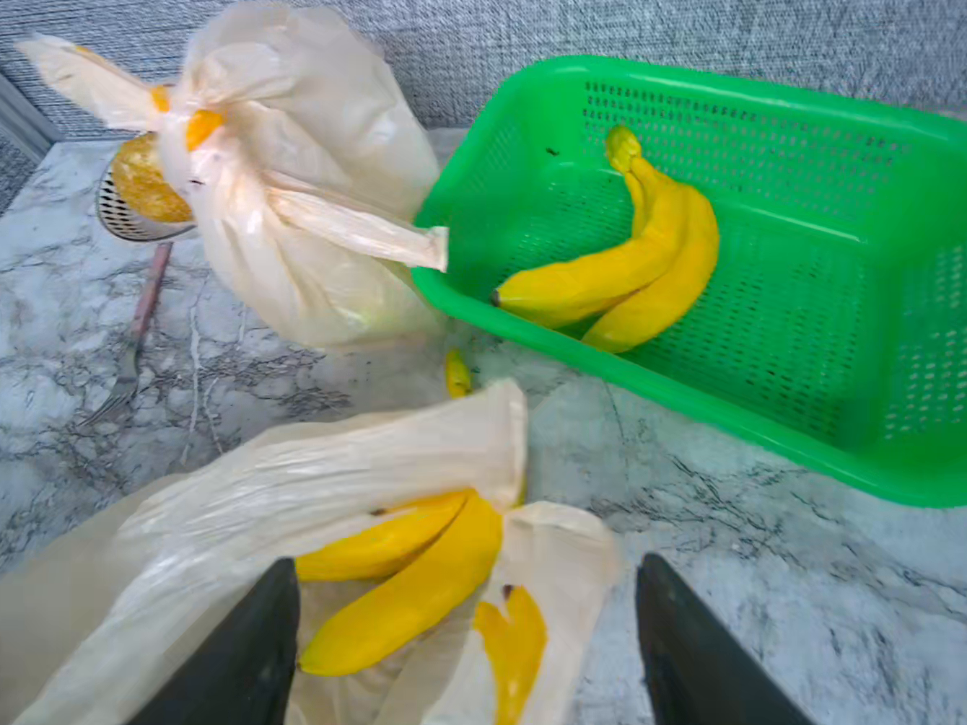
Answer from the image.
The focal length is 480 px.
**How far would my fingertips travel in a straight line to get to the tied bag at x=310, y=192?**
9.8in

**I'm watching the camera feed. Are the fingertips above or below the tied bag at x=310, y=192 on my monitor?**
below

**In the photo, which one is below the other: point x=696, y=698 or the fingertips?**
point x=696, y=698

